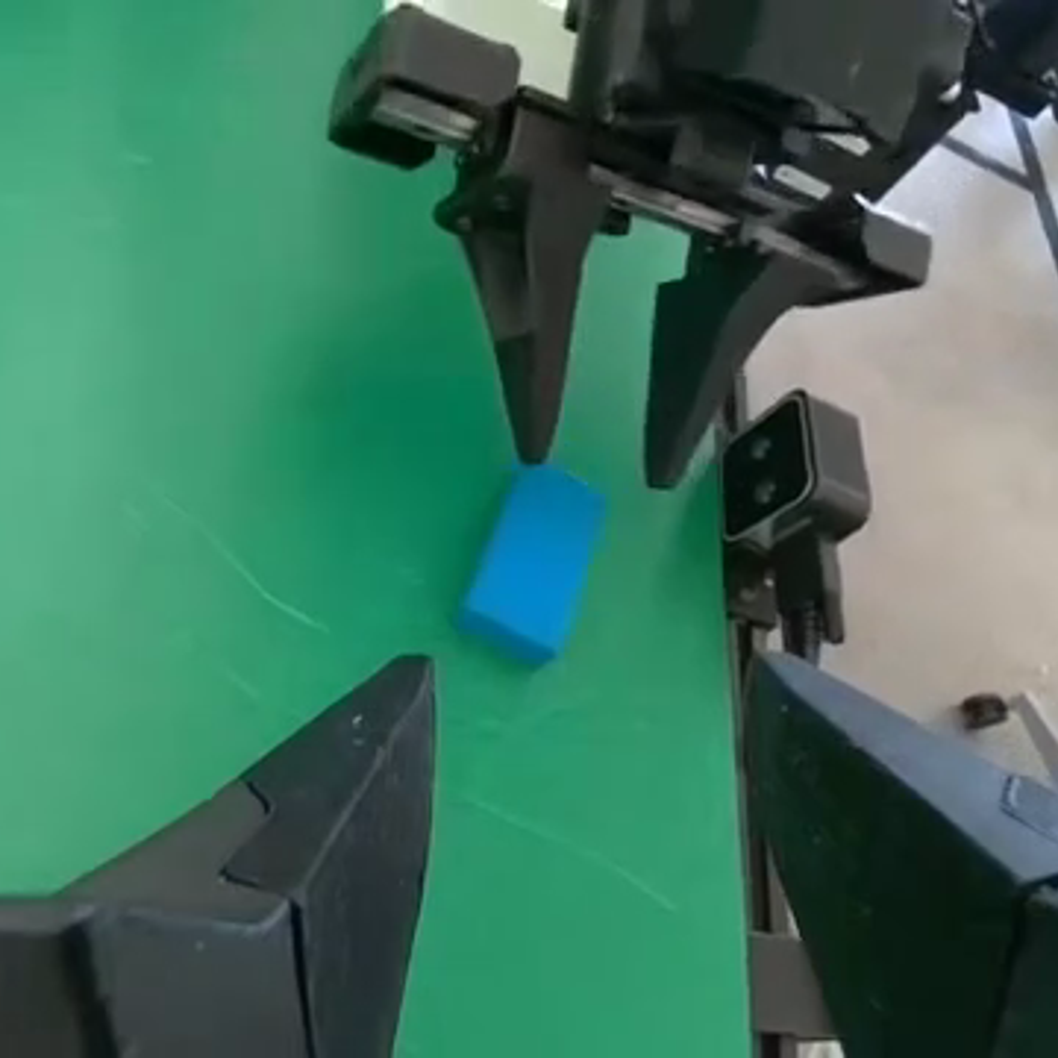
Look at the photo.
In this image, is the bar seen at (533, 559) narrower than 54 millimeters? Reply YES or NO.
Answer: YES
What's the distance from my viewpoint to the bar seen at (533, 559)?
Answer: About 278 millimeters from the camera.
